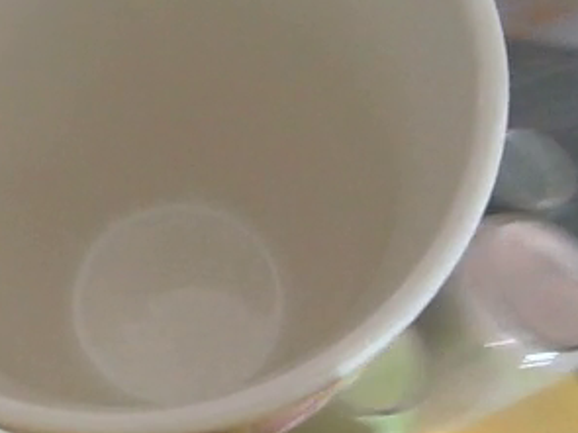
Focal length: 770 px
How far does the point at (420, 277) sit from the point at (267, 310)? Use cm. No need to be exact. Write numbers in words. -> Seven centimetres
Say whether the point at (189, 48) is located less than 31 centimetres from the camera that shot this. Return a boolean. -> True
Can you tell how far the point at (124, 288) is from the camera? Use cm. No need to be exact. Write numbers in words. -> Fourteen centimetres
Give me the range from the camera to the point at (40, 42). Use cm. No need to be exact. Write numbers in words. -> Twelve centimetres
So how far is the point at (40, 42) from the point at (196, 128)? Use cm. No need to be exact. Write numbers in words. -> Three centimetres
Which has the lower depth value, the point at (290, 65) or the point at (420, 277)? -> The point at (420, 277)
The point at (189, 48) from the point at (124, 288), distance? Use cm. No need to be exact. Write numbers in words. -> Five centimetres
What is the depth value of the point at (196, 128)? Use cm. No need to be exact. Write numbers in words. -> Fourteen centimetres
